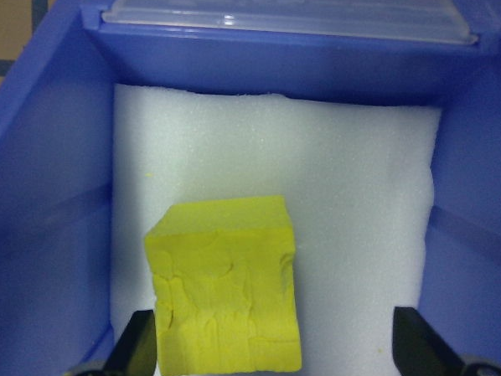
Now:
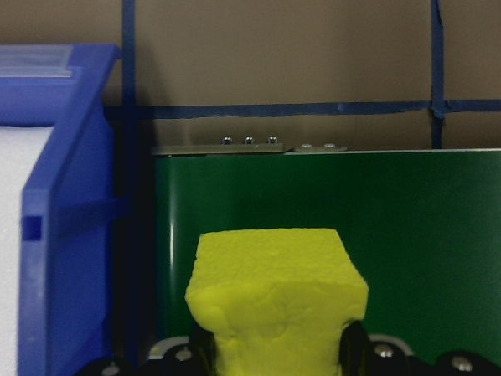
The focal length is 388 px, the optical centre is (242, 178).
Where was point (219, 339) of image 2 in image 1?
moved
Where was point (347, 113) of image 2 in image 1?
out of view
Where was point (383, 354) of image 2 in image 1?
on the gripper
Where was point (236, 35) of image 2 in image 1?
out of view
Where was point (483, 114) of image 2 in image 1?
out of view
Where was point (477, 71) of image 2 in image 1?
out of view
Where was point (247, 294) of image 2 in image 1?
moved
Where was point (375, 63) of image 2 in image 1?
out of view
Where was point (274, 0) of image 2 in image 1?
out of view
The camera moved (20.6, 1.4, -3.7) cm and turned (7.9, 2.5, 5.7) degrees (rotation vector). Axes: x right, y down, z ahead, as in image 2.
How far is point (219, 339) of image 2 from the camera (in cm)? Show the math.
In image 1: it moved, so can't triangulate
Depth: about 12.3 cm
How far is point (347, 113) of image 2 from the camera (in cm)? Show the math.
In image 1: out of view, so can't triangulate
Depth: about 27.4 cm
